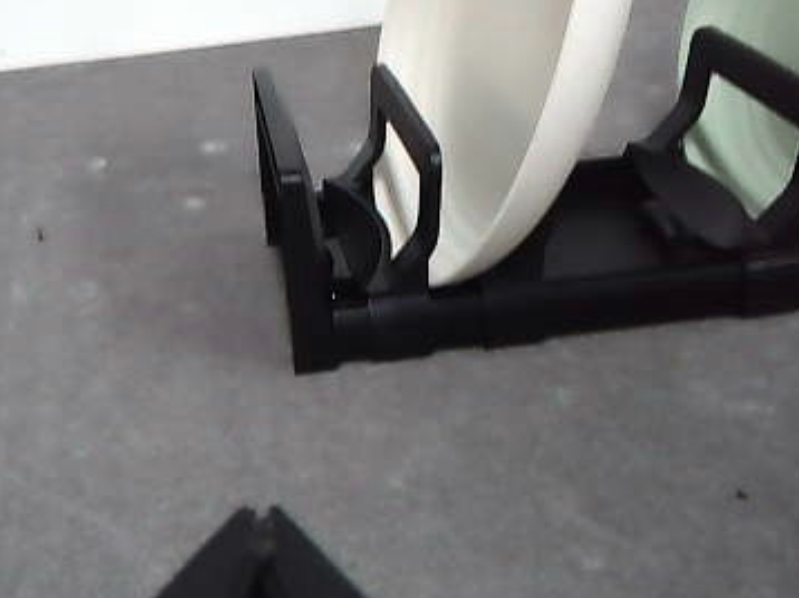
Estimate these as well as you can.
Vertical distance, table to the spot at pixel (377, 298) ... 1 in
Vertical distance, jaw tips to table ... 5 in
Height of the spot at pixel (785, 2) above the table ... 3 in
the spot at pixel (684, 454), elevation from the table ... 0 in
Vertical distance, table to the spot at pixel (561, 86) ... 4 in
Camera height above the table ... 8 in
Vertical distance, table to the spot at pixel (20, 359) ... 0 in
